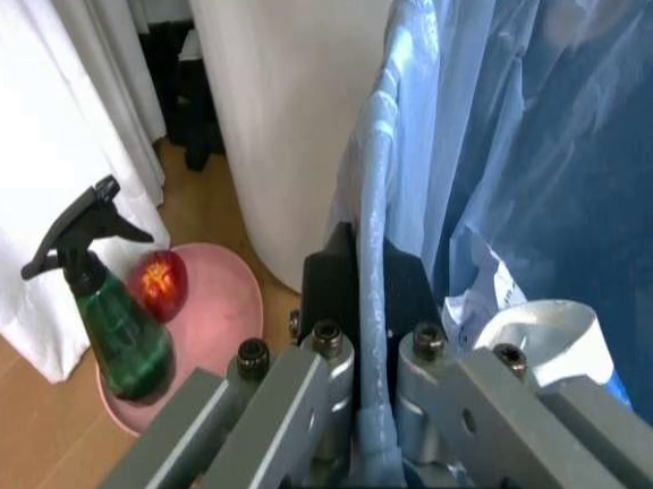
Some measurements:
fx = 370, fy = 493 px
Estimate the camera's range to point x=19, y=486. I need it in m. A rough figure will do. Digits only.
0.41
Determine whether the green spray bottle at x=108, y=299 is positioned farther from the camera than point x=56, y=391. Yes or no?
no
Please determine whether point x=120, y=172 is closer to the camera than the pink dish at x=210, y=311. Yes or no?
yes
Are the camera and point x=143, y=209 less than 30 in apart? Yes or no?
yes
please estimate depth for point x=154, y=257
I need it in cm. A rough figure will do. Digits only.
45
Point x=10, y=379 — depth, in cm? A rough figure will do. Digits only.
46
